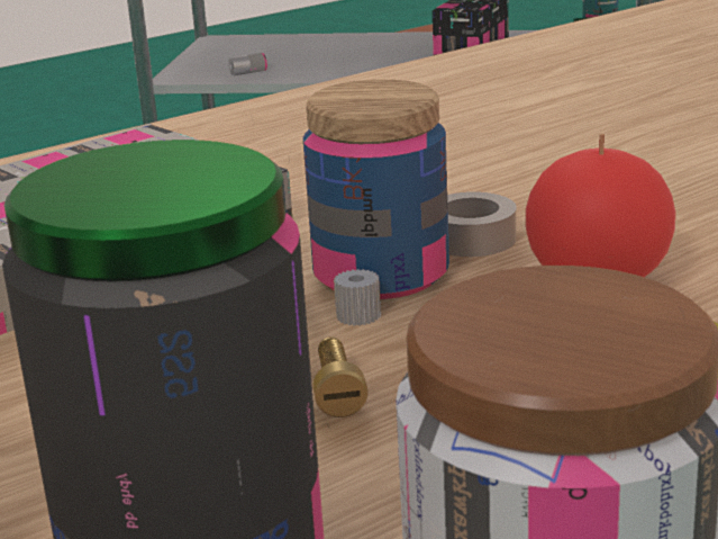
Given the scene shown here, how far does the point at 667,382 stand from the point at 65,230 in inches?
6.28

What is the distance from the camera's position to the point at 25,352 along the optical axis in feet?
1.16

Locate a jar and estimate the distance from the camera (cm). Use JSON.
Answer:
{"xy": [562, 447], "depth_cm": 27.5}

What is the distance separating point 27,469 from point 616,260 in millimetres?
288

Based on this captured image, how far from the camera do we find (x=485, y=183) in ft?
2.57

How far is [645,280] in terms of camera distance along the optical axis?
326 mm

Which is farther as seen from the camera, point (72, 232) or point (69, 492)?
point (69, 492)

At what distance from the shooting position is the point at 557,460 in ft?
0.91

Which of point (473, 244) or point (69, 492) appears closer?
point (69, 492)

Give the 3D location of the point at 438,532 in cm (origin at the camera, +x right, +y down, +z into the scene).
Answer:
(1.9, 6.4, 29.9)

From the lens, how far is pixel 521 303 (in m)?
0.32

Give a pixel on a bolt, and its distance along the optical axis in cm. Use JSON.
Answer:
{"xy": [338, 382], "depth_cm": 52.1}

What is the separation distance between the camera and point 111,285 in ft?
1.08

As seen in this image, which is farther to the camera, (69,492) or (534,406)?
(69,492)

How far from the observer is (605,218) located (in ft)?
1.94

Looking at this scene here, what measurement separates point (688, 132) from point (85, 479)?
0.61 metres

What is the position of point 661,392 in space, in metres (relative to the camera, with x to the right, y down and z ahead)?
(0.067, 0.027, 0.275)

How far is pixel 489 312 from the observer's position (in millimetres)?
313

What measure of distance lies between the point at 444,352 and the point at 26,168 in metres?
0.51
